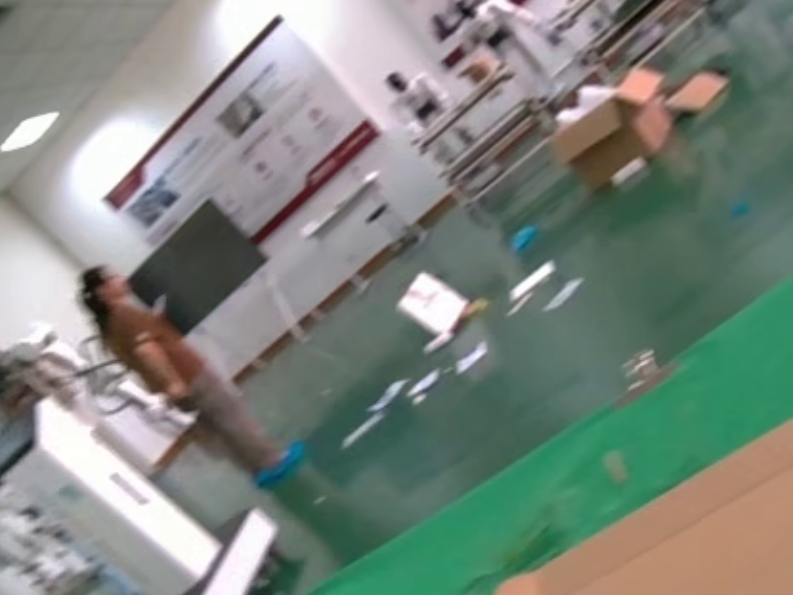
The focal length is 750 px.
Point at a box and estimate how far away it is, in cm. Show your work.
Pixel: (625, 131)
Endpoints: (572, 168), (661, 98)
Apparent span = √((661 − 572)² + (168 − 98)²) = 113 px
Real span ≈ 62.6 cm
Distance from the camera = focal length × real span / apparent span = 750 × 62.6 / 113 = 415.5 cm
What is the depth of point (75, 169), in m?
7.396
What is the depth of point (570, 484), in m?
0.688
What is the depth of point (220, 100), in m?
7.091
